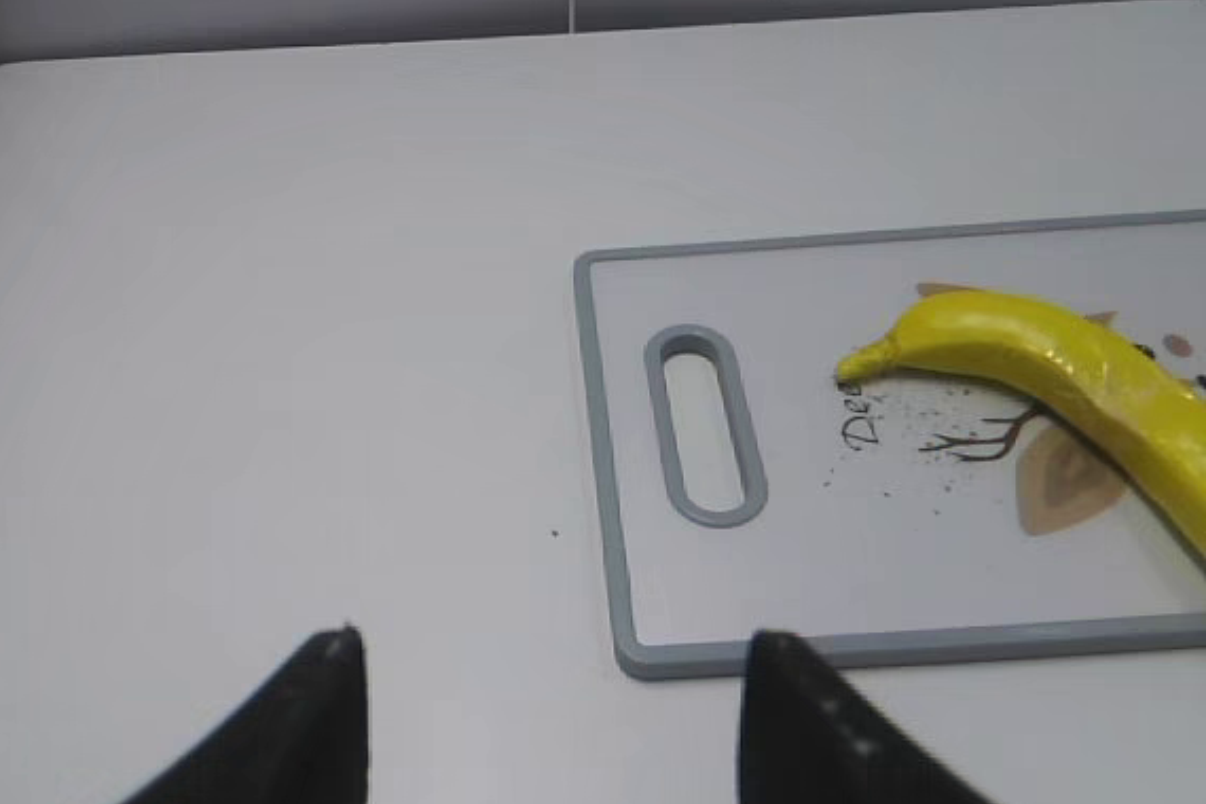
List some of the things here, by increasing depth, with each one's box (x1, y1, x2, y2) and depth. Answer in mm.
1. white cutting board: [578, 216, 1206, 677], 406 mm
2. yellow banana: [836, 290, 1206, 556], 408 mm

